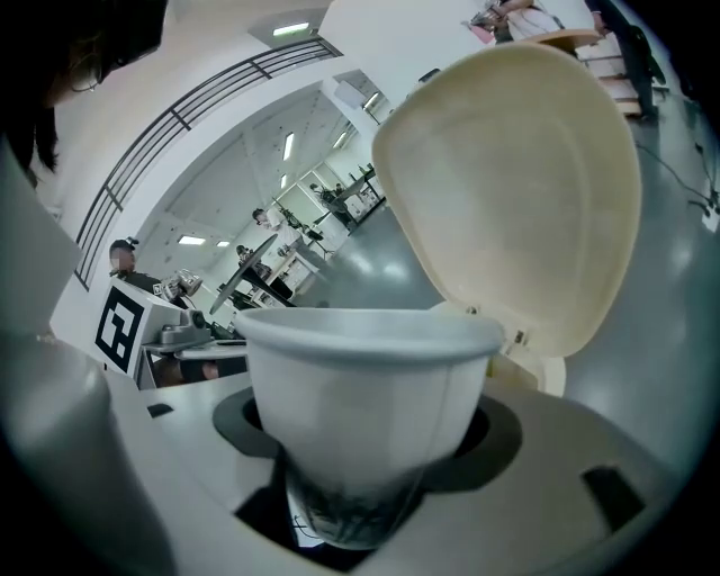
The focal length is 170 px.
the spot at (242, 297) depth value = 18.7 feet.
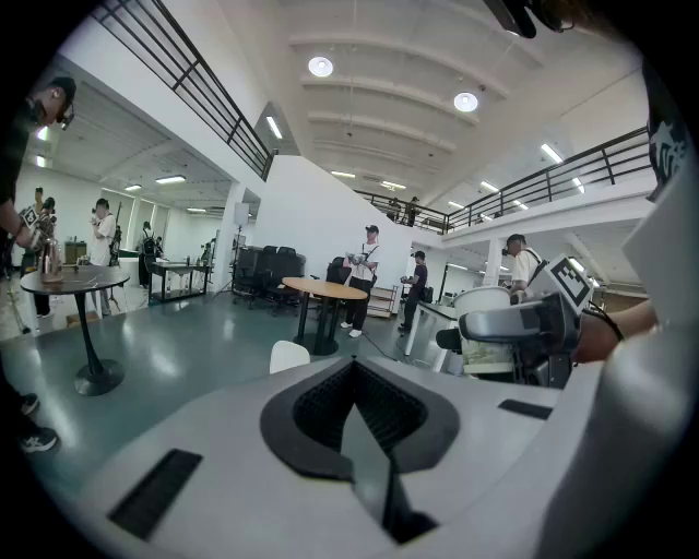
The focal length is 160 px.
the spot at (382, 179) depth value = 24.3 feet.
